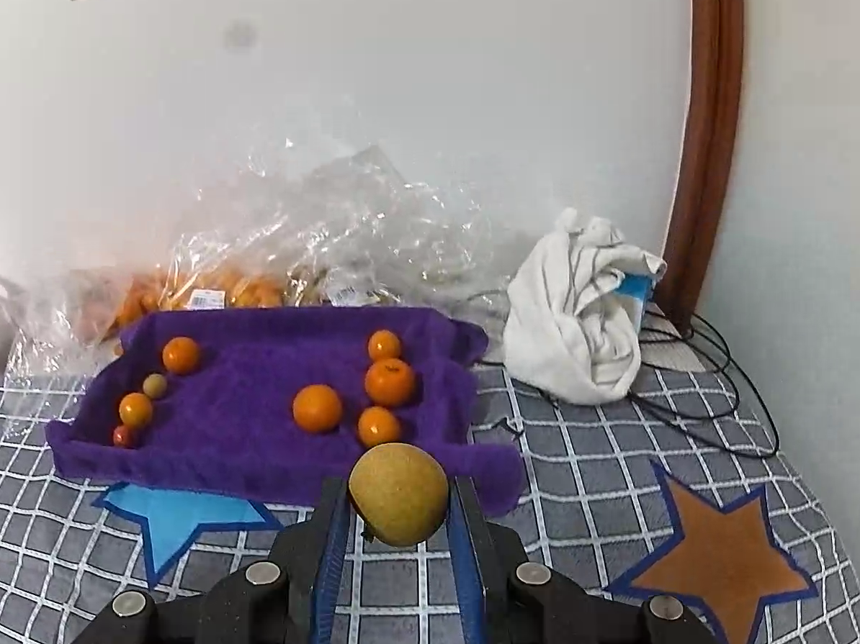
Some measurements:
Query: How wide is the yellow-green fruit seen at column 398, row 486, for grasping purposes?
Result: Approx. 2.4 cm.
Query: Tell me the distance from the viewpoint to the yellow-green fruit seen at column 398, row 486.
Result: Approx. 10.8 cm.
Query: Tell me how far into the scene the white cloth seen at column 570, row 337 sits, measured from the camera.
Result: Approx. 35.4 cm.
